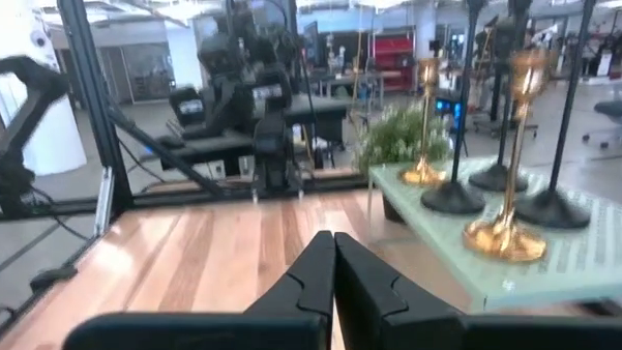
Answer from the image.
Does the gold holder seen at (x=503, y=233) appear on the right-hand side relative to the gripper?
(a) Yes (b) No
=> a
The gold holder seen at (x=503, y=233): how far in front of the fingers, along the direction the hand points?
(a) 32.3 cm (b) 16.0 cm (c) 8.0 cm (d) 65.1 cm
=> b
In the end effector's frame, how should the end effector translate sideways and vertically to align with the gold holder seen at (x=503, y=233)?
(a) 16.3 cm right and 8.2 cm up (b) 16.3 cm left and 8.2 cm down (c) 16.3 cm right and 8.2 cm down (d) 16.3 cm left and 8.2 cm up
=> c
